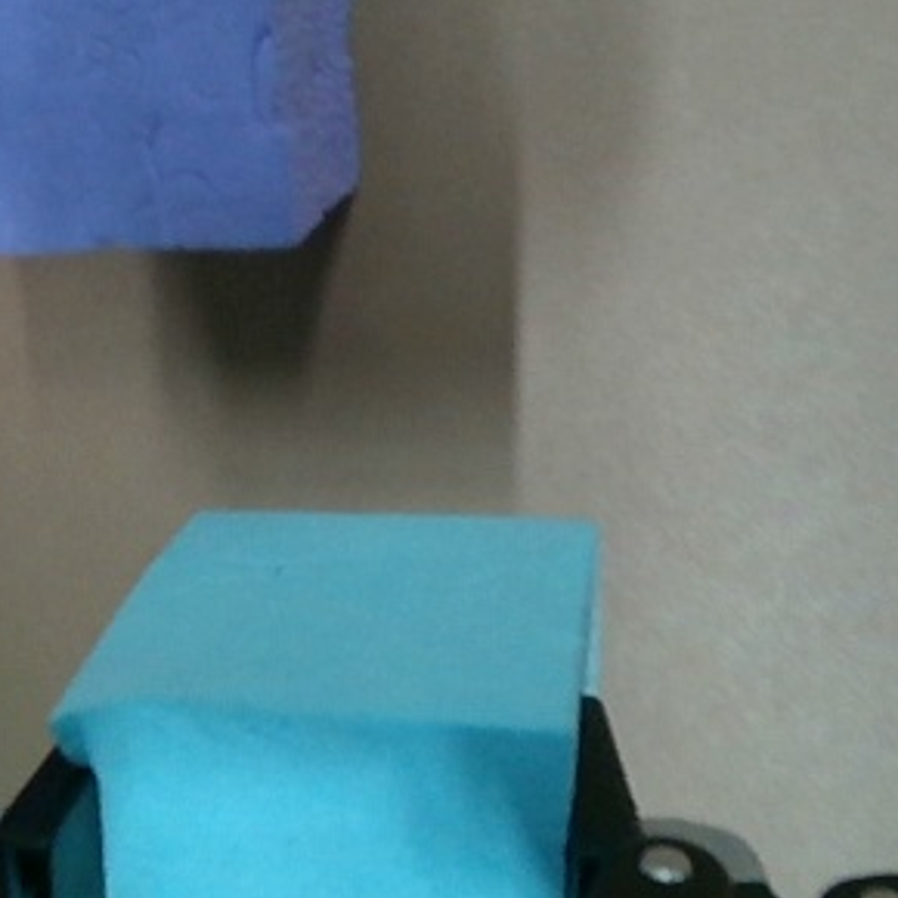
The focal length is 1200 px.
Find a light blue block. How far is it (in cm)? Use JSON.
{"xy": [326, 707], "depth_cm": 12.8}
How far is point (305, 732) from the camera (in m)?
0.128
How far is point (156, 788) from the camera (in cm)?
13.2
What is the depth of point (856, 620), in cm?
24.9
